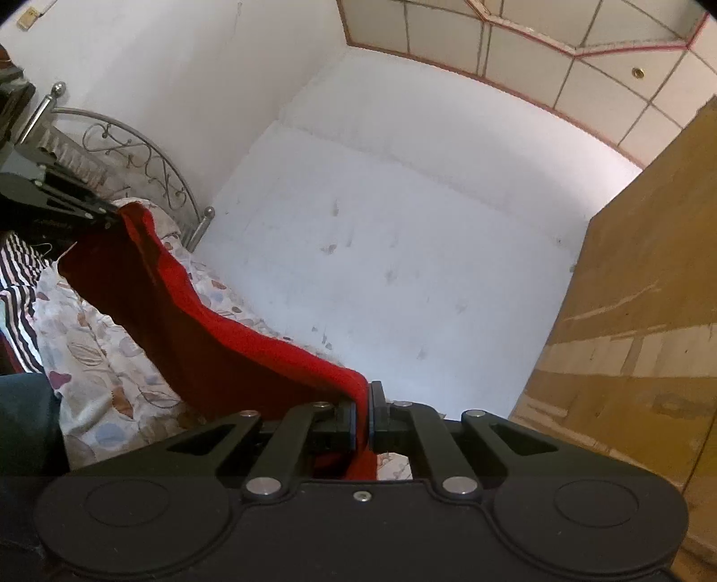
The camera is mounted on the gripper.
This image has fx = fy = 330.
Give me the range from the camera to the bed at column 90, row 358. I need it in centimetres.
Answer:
45 centimeters.
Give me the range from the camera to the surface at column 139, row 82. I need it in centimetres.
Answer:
110 centimeters.
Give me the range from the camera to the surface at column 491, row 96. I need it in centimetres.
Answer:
205 centimeters.
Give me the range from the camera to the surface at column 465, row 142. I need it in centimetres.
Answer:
200 centimeters.
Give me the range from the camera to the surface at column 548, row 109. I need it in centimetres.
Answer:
196 centimeters.
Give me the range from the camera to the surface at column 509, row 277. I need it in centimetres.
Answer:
182 centimeters.
